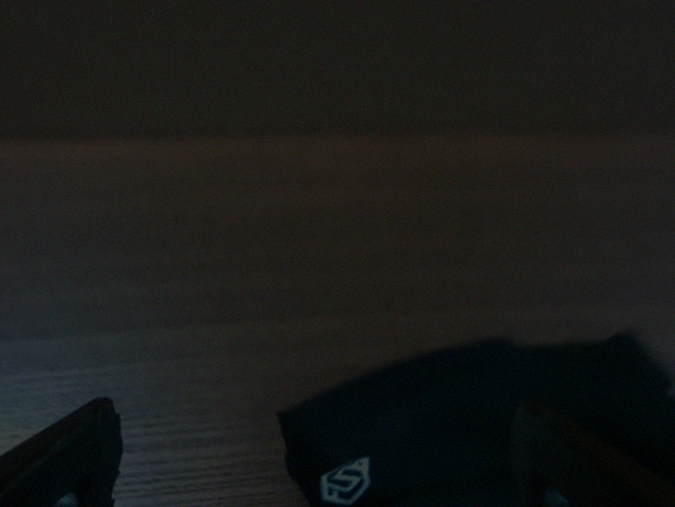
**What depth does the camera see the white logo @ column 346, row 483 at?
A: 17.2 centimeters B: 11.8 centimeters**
A

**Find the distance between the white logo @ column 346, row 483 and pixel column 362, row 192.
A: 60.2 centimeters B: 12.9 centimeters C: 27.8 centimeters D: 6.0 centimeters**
B

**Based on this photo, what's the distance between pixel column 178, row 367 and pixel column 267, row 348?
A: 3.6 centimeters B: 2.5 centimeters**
A

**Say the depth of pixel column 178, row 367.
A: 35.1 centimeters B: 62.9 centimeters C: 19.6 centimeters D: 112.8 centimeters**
C

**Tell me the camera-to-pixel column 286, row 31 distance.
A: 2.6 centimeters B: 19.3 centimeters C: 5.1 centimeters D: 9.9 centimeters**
B

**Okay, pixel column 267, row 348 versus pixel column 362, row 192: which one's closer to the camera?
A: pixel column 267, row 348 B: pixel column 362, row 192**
A

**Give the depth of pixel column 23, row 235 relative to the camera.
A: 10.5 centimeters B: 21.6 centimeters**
B

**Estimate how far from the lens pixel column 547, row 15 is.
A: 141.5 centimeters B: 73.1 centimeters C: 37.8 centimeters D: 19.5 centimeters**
D

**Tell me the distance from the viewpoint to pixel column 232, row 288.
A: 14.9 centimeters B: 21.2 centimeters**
B

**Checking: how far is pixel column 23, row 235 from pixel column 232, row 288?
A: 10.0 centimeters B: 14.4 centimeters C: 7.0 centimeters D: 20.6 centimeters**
A

